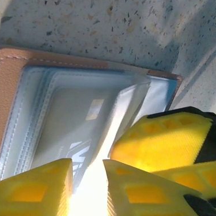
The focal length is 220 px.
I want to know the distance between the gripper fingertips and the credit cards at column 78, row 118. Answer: Roughly 2.3 centimeters
